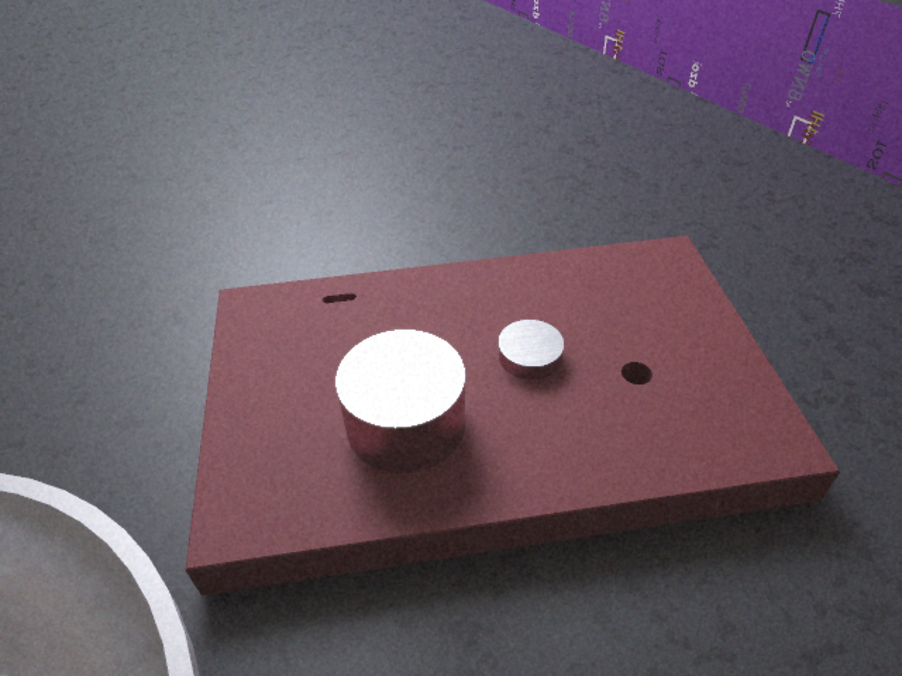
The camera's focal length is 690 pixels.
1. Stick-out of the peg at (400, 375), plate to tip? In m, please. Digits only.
0.025
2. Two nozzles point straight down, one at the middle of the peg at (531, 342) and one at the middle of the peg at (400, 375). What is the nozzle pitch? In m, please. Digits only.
0.056
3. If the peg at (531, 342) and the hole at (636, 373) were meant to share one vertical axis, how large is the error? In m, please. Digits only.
0.040
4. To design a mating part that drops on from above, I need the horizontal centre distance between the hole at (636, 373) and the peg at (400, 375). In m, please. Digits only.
0.088
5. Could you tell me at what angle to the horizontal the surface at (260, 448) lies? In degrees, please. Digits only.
0
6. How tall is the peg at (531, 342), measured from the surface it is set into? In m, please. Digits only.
0.007
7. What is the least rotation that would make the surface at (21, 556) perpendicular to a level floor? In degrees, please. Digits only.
31
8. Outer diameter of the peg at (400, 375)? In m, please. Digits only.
0.042
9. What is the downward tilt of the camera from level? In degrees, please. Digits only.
46
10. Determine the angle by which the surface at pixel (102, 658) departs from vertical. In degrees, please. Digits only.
49
